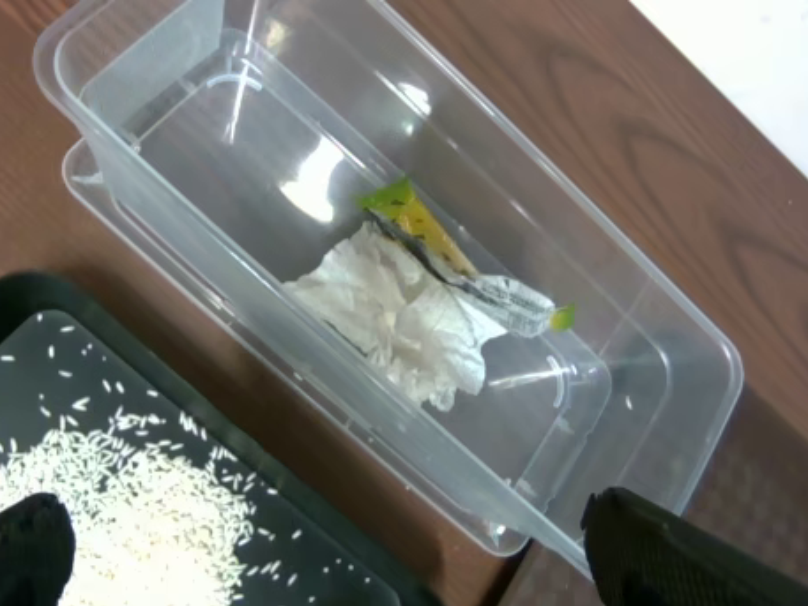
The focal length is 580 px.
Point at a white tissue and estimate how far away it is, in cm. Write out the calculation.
Position in the image: (400, 315)
Endpoints: (327, 254), (481, 384)
Span in the image = sqrt((481 - 327)**2 + (384 - 254)**2) = 202 px
Actual span ~ 10.5 cm
Depth = focal length * actual span / span in the image = 580 * 10.5 / 202 = 30.1 cm
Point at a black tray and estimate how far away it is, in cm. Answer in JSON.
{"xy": [352, 590], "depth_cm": 30.1}
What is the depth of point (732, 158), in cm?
44.3
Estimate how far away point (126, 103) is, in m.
0.287
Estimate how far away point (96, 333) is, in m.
0.290
